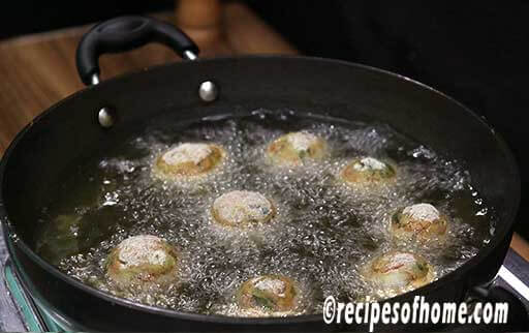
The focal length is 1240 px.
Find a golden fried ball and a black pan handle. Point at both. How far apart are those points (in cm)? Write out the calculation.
Golden fried ball: at (142, 262), depth ≈ 73.0 cm
Black pan handle: at (127, 41), depth ≈ 86.3 cm
Gap in the image plane ≈ 14.4 cm
Depth gap = 86.3 - 73.0 = 13.3 cm
Total distance = √(gap in the image plane² + depth gap²) = √(14.4² + 13.3²) = 19.6 cm
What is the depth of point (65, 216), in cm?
79.3
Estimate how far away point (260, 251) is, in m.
0.757
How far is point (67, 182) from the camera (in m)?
0.824
